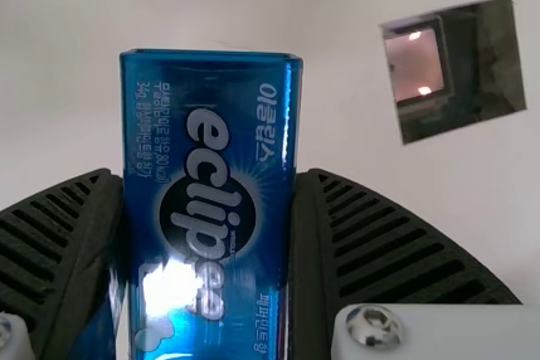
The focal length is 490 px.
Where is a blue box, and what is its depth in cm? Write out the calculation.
Position in the image: (209, 116)
Edge pixels: (125, 212), (288, 212)
Size in the image = 288 - 125 = 163 px
True size ~ 3.7 cm
Depth = focal length * true size / size in the image = 490 * 3.7 / 163 = 11.1 cm
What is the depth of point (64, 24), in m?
0.211
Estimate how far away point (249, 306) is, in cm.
11.3
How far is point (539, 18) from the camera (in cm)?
24.2
